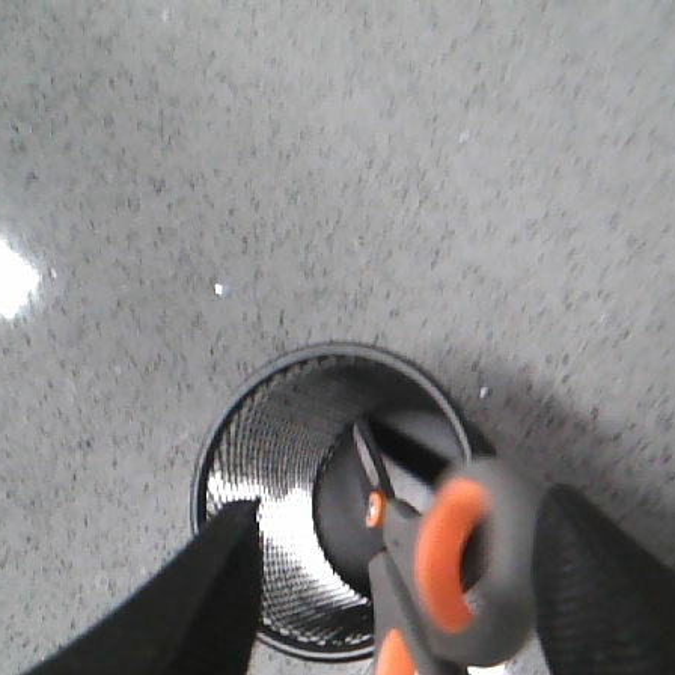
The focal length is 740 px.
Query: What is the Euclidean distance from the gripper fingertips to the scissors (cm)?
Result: About 3.7 cm.
